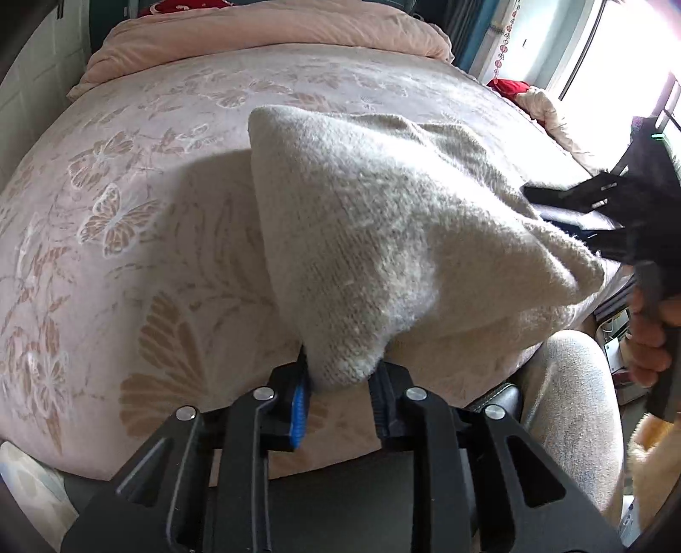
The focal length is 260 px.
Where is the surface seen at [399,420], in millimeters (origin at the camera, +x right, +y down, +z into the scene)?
(18, 44, 71)

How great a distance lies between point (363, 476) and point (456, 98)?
32.77 inches

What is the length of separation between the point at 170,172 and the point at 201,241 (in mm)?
115

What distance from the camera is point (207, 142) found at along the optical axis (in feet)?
0.827

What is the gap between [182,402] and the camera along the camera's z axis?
0.123 m

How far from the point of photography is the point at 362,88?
0.429 metres

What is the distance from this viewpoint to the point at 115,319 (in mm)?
135

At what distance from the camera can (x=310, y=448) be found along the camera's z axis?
0.132m

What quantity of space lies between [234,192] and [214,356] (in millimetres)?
146

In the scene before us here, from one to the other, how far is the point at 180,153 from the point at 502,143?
594mm

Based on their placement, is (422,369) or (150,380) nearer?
(150,380)

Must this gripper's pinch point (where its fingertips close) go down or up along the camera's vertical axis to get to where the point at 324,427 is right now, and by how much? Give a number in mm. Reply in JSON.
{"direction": "down", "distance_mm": 55}

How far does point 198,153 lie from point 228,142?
1.54 inches

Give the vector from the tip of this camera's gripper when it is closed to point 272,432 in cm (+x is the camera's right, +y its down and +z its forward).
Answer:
(-1.9, 1.1, -6.5)

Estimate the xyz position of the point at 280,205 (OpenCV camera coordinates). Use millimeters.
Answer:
(-32, -38, 134)

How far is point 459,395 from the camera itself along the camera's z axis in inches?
6.32

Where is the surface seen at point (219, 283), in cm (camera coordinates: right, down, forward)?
(-8.2, 0.4, 16.7)

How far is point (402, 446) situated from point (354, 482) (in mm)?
98

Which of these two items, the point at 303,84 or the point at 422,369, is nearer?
the point at 422,369

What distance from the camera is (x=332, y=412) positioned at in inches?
5.68

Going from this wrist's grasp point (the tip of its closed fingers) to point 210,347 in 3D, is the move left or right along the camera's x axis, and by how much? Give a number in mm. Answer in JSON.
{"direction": "left", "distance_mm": 80}

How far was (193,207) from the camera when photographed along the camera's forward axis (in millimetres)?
198

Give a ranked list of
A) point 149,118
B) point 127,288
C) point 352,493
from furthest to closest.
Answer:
1. point 149,118
2. point 127,288
3. point 352,493

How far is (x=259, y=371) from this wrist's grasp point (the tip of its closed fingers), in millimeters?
53

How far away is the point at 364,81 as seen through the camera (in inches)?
18.21

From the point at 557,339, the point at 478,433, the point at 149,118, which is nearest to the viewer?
the point at 478,433

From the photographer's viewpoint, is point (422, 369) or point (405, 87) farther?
point (405, 87)
